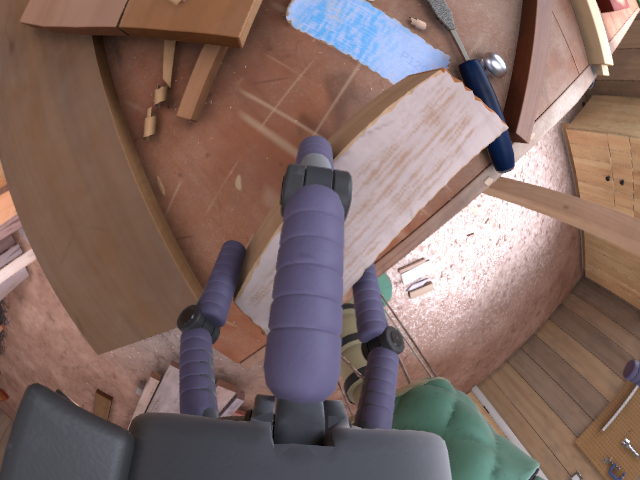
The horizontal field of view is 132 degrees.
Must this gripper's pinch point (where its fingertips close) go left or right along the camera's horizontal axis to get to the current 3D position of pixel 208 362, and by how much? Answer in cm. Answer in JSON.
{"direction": "left", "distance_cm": 3.4}

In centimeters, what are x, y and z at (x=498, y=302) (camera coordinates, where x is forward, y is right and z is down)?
(157.6, 120.7, 42.3)

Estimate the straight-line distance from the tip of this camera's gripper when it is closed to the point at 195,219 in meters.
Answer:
0.133

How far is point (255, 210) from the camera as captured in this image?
227 millimetres

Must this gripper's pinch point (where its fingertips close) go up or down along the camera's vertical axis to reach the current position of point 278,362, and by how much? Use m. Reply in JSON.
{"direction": "down", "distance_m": 0.021}

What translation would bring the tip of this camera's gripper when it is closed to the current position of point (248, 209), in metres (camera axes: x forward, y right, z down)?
(0.095, -0.051, -0.025)

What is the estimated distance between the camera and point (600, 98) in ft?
3.368

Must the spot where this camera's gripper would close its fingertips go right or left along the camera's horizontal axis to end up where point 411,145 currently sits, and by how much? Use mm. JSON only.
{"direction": "right", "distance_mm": 48}

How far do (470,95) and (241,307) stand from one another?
15.1 centimetres

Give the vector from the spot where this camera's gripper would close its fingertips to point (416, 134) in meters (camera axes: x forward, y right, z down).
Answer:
(-0.020, 0.051, -0.045)

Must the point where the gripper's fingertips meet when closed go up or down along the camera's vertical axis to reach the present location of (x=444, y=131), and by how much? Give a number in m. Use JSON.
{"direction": "up", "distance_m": 0.049}

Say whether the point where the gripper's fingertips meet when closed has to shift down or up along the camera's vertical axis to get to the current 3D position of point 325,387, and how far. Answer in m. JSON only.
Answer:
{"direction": "down", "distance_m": 0.025}

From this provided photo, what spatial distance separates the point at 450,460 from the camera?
0.244m

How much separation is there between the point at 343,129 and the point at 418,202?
51 mm

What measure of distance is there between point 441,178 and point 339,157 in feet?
0.171

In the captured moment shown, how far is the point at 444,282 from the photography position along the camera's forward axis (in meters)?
1.410

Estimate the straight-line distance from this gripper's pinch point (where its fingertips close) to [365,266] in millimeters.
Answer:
33

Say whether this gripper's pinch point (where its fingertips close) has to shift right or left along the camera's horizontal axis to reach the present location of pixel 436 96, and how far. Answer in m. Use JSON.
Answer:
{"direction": "right", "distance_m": 0.060}

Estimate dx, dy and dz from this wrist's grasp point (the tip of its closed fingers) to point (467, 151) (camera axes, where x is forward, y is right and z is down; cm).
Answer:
(-1.2, 8.1, -4.3)

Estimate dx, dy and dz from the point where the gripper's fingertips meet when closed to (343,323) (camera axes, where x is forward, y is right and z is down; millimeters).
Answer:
(638, 76, 240)
